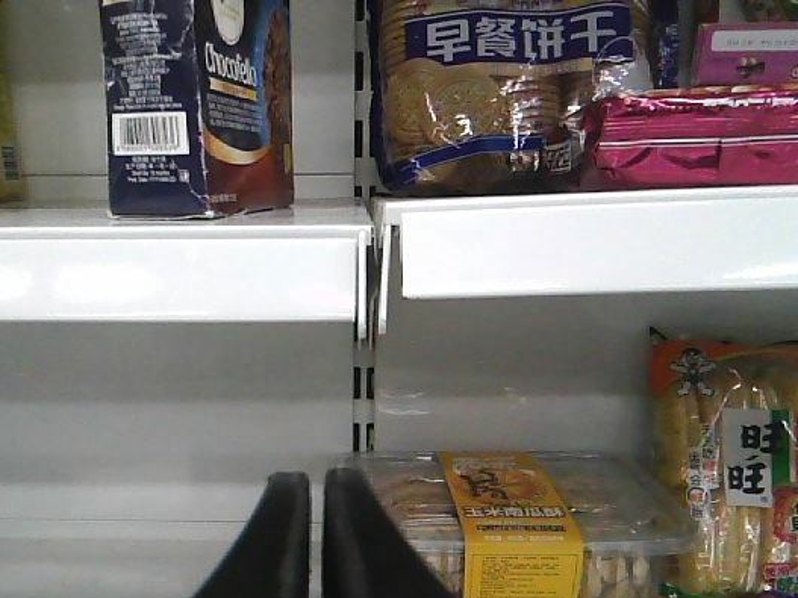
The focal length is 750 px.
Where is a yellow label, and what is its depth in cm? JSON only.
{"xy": [518, 538], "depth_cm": 46.4}
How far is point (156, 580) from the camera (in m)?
0.594
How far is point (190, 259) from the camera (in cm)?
26.1
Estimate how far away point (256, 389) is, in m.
0.621
